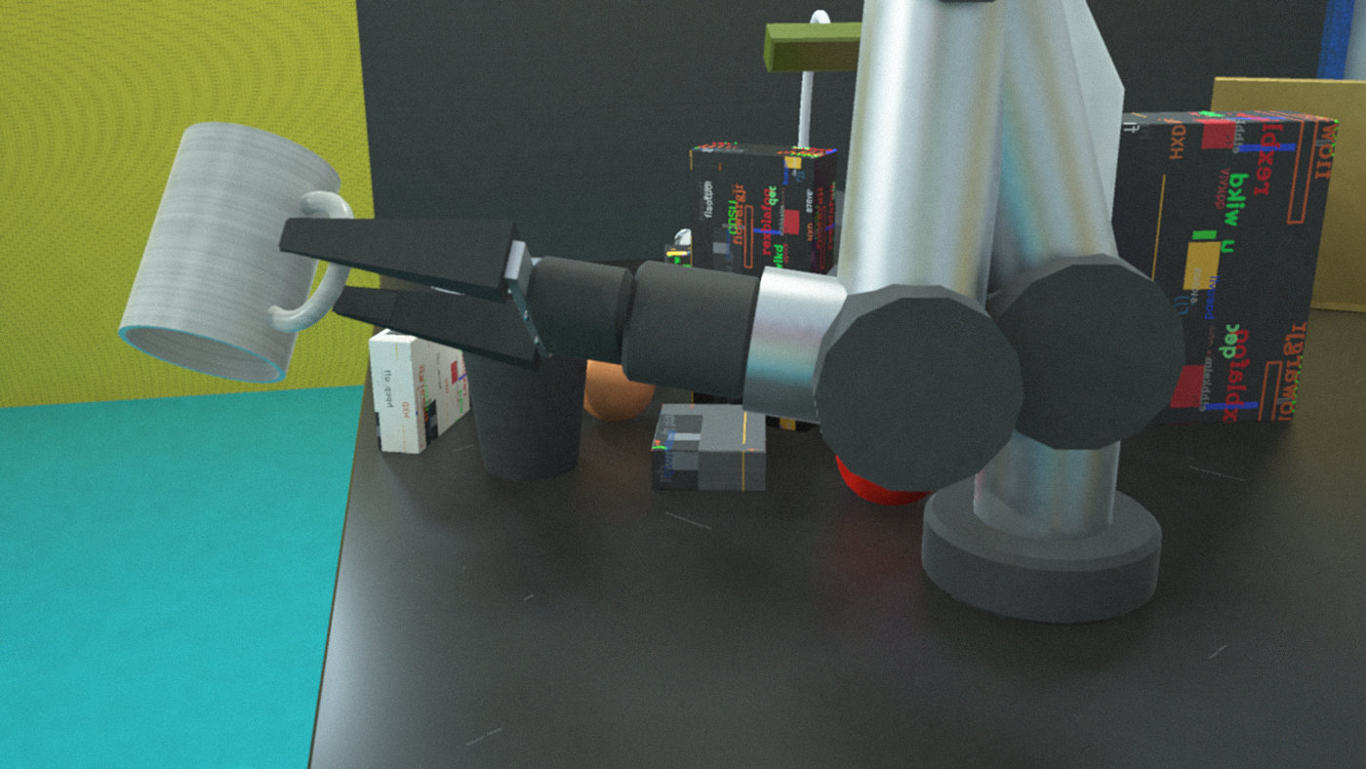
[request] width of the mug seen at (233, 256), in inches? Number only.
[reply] 3.8
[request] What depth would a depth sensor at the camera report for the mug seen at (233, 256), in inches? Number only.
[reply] 22.7
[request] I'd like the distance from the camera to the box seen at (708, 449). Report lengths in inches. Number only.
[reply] 29.8
